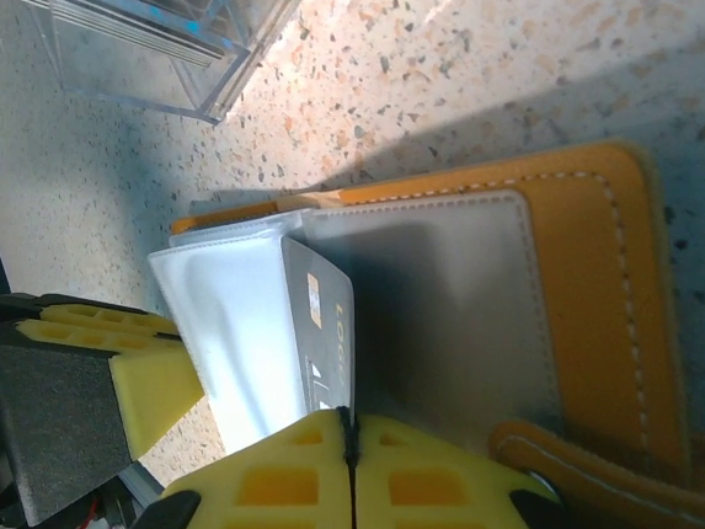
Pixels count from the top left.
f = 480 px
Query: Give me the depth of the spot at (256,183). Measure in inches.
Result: About 5.6 inches
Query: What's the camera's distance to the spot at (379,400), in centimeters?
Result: About 11.6 centimeters
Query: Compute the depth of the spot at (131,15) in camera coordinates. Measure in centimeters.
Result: About 9.8 centimeters
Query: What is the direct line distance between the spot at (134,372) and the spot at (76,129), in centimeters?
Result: About 16.6 centimeters
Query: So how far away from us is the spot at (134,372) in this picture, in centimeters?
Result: About 15.0 centimeters
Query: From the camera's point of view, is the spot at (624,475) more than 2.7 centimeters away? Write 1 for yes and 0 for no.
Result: 1
